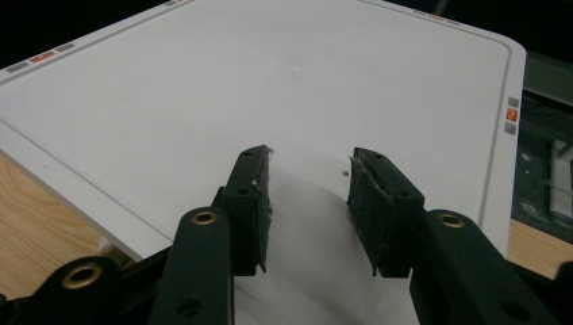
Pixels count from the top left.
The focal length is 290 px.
Looking at this photo, what's the depth of the lid at (270, 75)?
a: 19 centimetres
b: 9 centimetres
c: 2 centimetres
d: 4 centimetres
-> a
What is the depth value of the point at (235, 69)?
a: 19 centimetres
b: 9 centimetres
c: 41 centimetres
-> a
How far back from the lens is the point at (188, 199)?
a: 12 centimetres
b: 97 centimetres
c: 24 centimetres
d: 49 centimetres
-> a
Is the point at (419, 111) or is the point at (327, 217) the farther one from the camera?
a: the point at (327, 217)
b: the point at (419, 111)
-> b
Give me the range from the camera to the point at (534, 134).
a: 352 centimetres
b: 133 centimetres
c: 217 centimetres
-> b
does the camera sit more than 30 centimetres from the point at (297, 209)
a: No
b: Yes
-> a
What is the distance between the camera and the point at (158, 180)?
a: 13 centimetres
b: 7 centimetres
c: 25 centimetres
d: 47 centimetres
-> a
